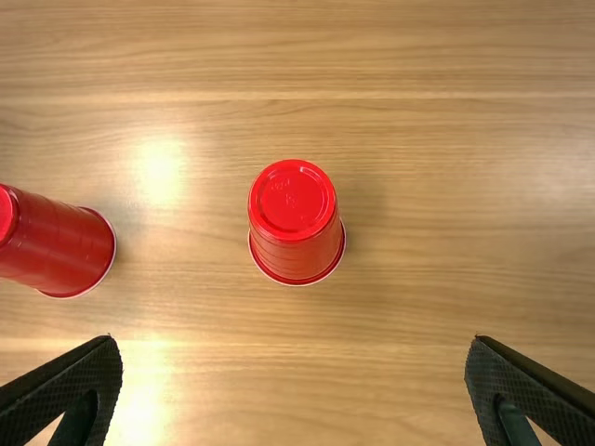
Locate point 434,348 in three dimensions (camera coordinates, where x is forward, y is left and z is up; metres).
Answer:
(0.330, -0.131, -0.114)

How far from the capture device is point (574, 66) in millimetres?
403

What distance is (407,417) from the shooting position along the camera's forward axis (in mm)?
315

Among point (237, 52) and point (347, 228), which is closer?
point (347, 228)

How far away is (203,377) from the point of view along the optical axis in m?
0.333

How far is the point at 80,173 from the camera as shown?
0.396 m

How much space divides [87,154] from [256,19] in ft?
0.846

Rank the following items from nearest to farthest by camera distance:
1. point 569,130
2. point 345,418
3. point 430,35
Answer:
point 345,418 → point 569,130 → point 430,35

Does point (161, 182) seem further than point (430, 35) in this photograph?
No

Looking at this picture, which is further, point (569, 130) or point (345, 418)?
point (569, 130)

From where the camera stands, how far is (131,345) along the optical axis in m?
0.343

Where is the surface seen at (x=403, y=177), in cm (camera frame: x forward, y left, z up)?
(37.6, -11.7, 4.9)

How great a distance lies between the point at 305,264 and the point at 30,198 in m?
0.230

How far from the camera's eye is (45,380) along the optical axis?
0.069 metres

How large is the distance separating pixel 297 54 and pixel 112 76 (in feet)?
0.728

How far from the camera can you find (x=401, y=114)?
1.301ft

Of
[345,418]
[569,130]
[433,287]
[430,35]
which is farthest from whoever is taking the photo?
[430,35]

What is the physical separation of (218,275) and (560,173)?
0.367m

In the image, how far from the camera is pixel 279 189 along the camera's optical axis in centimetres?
25.9

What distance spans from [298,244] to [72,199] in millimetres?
278

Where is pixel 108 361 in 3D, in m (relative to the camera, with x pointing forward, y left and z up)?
(0.090, 0.046, -0.035)

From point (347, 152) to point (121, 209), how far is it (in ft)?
0.814

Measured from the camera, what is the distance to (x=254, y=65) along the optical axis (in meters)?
0.423
